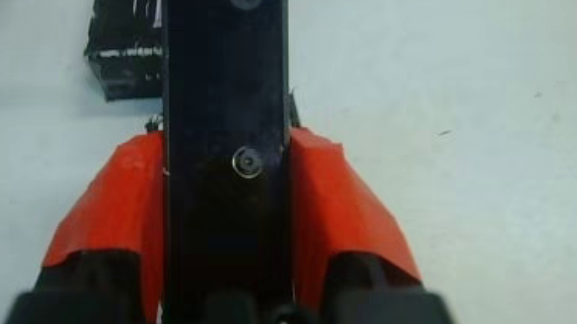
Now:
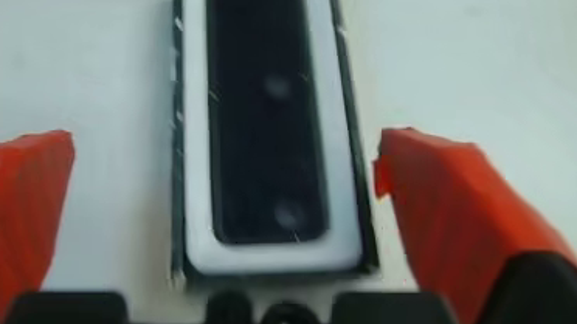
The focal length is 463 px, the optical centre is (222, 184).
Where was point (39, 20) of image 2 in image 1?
[29, 191]
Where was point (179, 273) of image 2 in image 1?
out of view
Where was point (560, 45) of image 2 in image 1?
[535, 159]
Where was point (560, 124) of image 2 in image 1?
[550, 243]
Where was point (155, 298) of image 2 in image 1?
out of view
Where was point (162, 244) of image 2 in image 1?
out of view
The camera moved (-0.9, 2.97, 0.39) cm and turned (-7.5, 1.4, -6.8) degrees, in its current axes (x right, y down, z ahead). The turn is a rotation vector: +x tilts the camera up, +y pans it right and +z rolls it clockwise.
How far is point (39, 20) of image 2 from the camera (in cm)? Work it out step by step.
Same point in image 1: (29, 191)
Lens distortion: small
Corrected for the turn = (29, 191) rotated by (7.5, -1.4, 6.8) degrees = (18, 106)
Parallax in y = 106 - 20 = 86 px
Pixels from centre = 106 - 184 = -78 px
Depth = (focal length * move down - pixels from centre * move ahead) / parallax = (463 * 2.97 - (-78) * 0.39) / 86 = (1375.11 - (-30.42)) / 86 = 1405.53 / 86 = 16.3 cm
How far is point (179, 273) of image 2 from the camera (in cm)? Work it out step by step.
Same point in image 1: out of view, so can't triangulate
Estimated depth ≈ 11.1 cm
